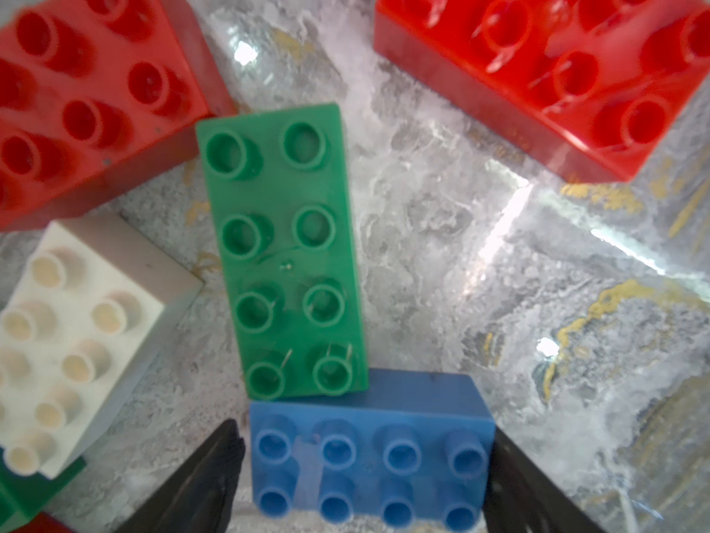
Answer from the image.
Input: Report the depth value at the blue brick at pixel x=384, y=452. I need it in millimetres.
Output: About 73 mm.
